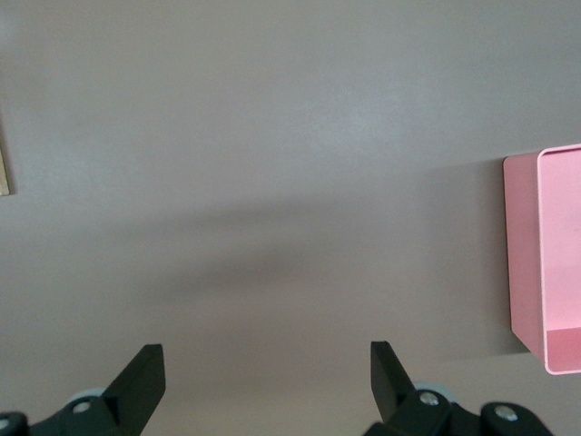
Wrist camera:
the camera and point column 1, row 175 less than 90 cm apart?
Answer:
Yes.
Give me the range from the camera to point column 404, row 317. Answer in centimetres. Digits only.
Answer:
60.4
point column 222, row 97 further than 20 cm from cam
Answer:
Yes.
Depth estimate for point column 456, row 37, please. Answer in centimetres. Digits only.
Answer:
52.8
